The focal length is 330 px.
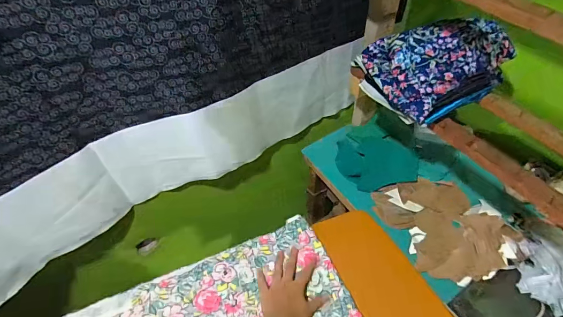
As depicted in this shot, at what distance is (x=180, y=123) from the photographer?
2.440 ft

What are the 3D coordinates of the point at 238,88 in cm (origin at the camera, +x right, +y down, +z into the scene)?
(-9.5, -15.6, 72.8)

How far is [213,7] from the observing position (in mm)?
581

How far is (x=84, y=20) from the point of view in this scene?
50.6cm

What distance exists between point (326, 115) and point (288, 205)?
0.384 metres

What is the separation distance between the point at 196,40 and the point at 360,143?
1.771ft

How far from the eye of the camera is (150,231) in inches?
38.58

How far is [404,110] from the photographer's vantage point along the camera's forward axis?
24.41 inches

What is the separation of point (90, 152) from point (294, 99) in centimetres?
49.7

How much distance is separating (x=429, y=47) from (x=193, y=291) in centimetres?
63.0

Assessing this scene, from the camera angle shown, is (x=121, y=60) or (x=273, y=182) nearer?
(x=121, y=60)

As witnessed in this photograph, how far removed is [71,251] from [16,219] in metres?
0.178

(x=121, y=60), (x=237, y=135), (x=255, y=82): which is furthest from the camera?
(x=237, y=135)

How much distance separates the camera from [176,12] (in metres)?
0.554

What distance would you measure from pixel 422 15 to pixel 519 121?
409 millimetres

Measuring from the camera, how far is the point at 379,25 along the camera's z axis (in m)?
0.758

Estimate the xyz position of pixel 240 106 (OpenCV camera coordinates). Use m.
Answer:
(-0.099, -0.125, 0.791)

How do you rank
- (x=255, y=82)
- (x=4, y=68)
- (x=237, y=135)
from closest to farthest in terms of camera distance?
(x=4, y=68)
(x=255, y=82)
(x=237, y=135)

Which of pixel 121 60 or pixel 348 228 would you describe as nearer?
pixel 121 60

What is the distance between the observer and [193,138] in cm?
79.1

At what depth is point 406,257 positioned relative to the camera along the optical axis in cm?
72.4

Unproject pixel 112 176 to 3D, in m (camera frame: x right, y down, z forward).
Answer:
(-0.388, 0.042, 0.751)

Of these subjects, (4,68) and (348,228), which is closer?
(4,68)
